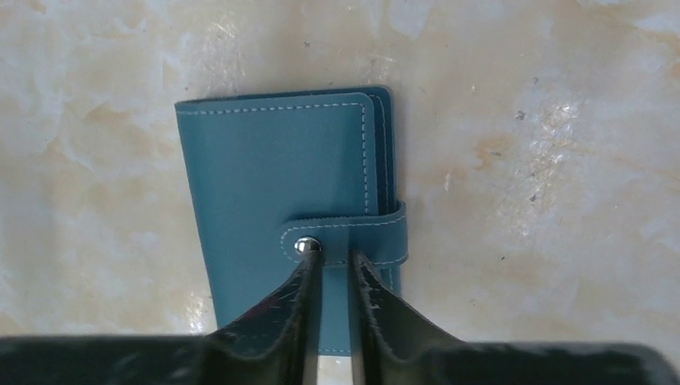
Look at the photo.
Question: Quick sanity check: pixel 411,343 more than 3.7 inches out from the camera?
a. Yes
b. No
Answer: b.

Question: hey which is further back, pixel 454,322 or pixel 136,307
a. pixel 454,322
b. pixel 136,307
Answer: b.

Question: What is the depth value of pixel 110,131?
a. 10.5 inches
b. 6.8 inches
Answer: b.

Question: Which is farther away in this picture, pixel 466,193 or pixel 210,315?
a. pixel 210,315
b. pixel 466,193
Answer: a.

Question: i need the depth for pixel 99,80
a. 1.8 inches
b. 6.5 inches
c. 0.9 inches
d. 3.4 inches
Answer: b.

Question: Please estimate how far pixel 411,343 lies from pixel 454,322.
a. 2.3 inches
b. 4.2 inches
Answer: b.

